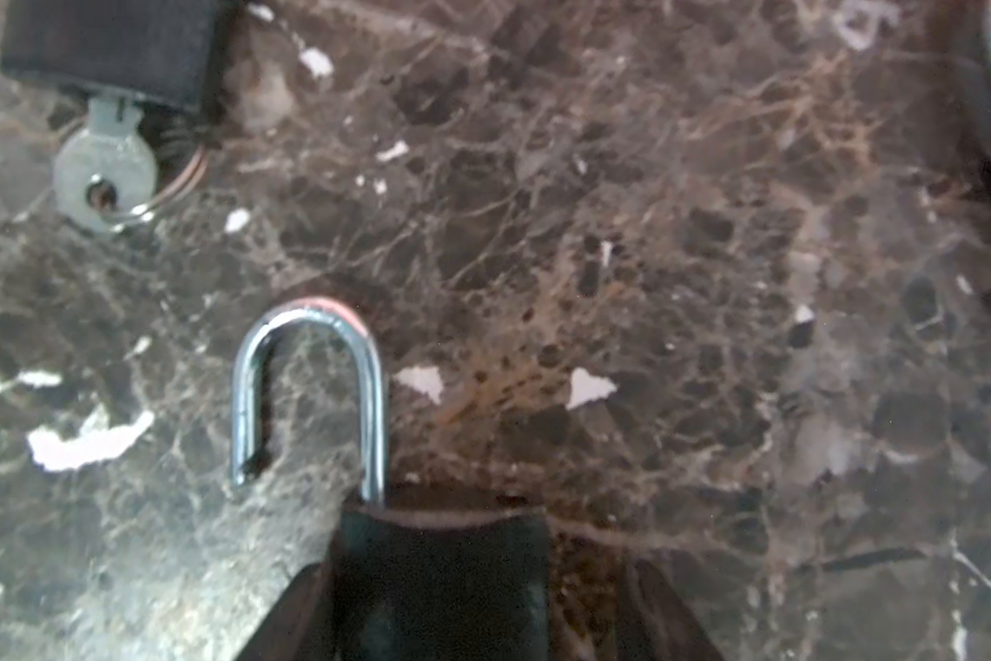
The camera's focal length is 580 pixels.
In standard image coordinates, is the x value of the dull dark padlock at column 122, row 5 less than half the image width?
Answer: yes
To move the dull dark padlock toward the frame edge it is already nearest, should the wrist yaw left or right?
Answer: right
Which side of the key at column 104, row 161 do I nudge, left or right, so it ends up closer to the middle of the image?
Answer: left
